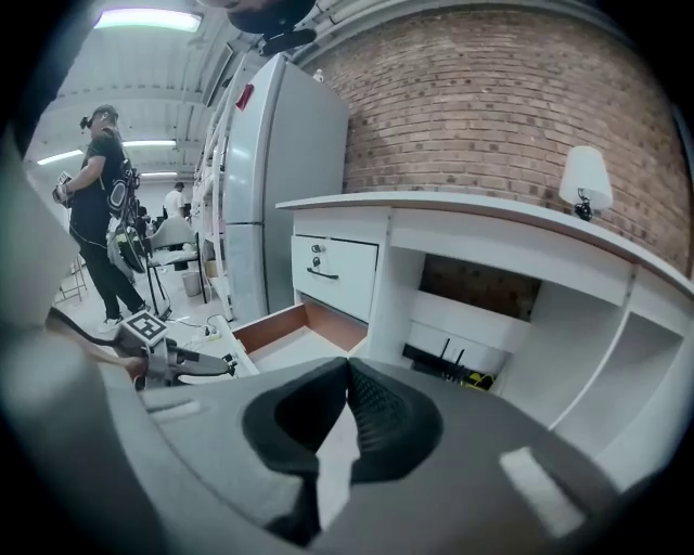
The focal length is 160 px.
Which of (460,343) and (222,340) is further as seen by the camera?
(222,340)

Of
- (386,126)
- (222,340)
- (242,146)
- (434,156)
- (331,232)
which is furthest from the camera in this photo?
(222,340)

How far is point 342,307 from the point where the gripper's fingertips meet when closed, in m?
0.326

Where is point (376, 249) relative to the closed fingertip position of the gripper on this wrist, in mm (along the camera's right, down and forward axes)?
(70, -110, 236)

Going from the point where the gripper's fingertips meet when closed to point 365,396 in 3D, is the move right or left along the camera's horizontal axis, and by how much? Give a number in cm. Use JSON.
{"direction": "right", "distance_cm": 1.8}

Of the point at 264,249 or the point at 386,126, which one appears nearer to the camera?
the point at 264,249

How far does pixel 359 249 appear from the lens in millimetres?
360

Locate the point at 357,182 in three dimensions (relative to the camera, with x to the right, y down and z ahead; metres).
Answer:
(0.064, -0.589, 0.944)

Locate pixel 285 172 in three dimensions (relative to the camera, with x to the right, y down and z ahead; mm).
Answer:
(-269, -457, 629)

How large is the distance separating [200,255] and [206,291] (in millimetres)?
408

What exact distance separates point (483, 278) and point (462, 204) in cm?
64.0

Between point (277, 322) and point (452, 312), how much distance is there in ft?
2.337

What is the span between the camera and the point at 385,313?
440 mm

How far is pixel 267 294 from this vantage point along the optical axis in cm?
72.0

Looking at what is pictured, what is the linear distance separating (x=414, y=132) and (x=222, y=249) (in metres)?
1.378

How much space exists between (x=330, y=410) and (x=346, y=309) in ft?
1.096

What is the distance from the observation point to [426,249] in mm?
298

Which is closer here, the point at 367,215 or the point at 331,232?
the point at 367,215

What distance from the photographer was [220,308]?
1.220 meters

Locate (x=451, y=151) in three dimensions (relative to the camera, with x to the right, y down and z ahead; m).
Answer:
(0.498, -0.600, 0.593)

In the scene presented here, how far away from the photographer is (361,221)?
1.173 feet

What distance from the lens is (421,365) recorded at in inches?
31.49

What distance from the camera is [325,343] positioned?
0.542 m

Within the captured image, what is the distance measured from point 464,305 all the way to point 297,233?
0.716 metres

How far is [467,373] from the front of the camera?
66.1 centimetres

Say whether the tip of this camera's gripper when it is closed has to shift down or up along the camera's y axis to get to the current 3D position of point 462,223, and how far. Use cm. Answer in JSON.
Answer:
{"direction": "up", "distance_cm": 14.6}

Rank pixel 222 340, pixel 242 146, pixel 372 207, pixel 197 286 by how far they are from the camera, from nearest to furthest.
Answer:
pixel 372 207
pixel 242 146
pixel 222 340
pixel 197 286
